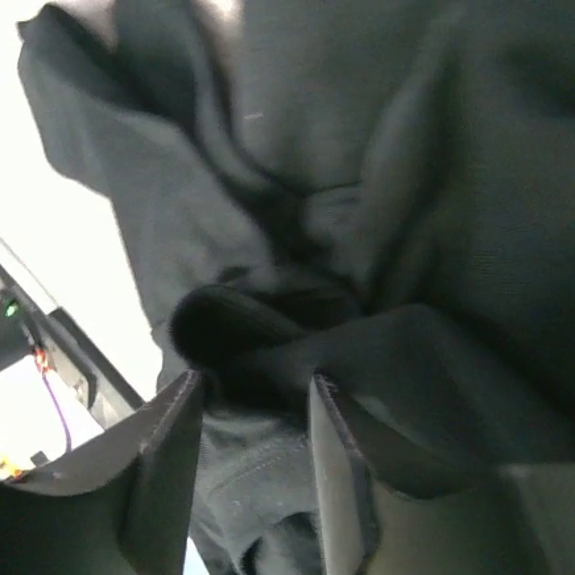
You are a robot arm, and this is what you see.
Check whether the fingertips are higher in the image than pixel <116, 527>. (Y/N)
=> Y
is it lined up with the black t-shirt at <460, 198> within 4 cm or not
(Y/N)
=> N
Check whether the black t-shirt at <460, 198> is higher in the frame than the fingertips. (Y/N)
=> Y
